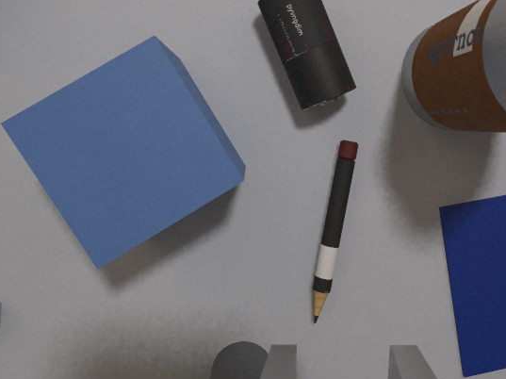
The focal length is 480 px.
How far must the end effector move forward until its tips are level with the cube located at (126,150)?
The cube located at (126,150): 6.0 cm.
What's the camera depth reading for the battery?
Roughly 19.3 cm from the viewpoint.
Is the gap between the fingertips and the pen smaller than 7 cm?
Nope.
